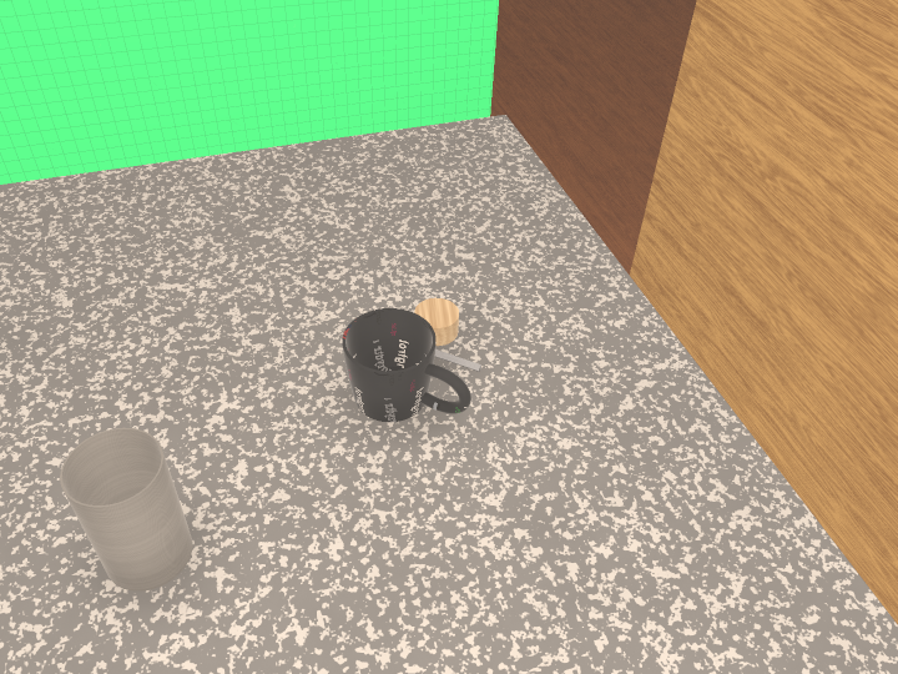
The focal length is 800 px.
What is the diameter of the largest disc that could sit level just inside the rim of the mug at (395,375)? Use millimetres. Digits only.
68
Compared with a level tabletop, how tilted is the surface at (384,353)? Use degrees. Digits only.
83
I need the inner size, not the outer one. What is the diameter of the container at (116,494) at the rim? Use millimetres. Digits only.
57
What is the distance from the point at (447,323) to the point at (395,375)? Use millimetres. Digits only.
115
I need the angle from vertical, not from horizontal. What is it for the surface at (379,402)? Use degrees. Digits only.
7
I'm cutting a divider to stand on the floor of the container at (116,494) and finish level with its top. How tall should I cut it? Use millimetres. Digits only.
92
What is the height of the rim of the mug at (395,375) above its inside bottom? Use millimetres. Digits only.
60
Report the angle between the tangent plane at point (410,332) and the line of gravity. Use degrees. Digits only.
4
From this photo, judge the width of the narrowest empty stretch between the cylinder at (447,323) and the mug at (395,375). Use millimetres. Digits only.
33
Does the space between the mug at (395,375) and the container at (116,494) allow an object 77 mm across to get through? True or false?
true
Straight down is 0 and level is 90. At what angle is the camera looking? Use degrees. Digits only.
46
